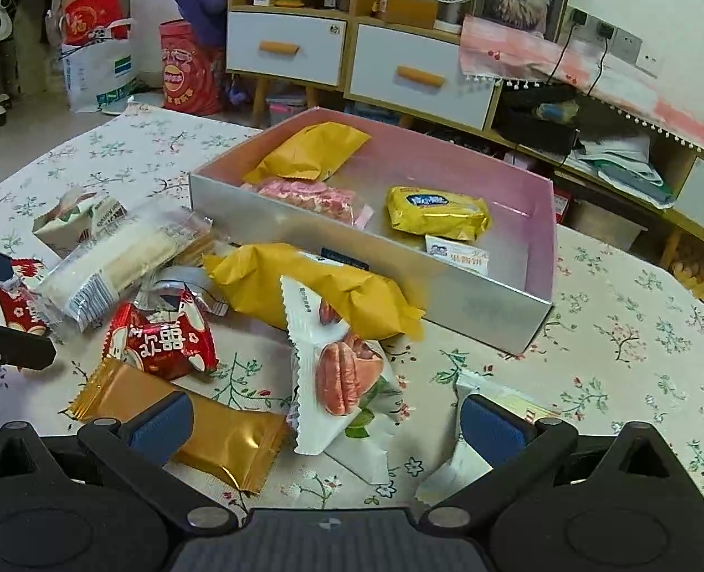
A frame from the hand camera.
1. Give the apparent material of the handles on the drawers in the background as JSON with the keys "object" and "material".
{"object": "drawer handles", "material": "wood"}
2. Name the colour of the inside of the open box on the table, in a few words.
Pink
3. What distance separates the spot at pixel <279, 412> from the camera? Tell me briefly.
The depth of the spot at pixel <279, 412> is 19.2 cm.
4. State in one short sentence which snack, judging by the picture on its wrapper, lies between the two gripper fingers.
The white packet with a picture of pecans on it lies between the gripper fingers.
